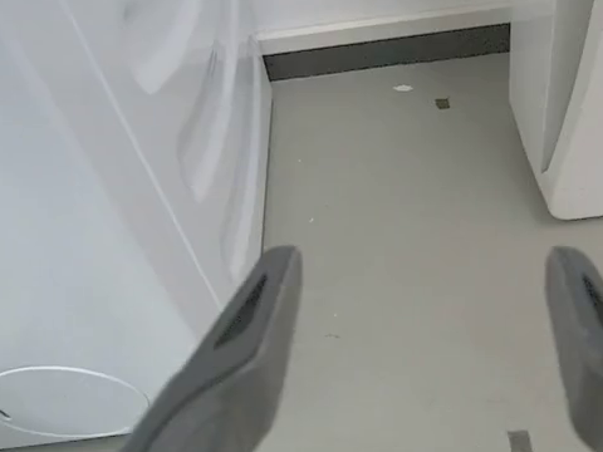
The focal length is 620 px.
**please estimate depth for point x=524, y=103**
around 615 mm

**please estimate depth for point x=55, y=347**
around 421 mm

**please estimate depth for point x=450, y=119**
around 754 mm

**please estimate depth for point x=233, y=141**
around 590 mm

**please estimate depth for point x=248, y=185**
around 645 mm

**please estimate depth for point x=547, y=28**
around 485 mm

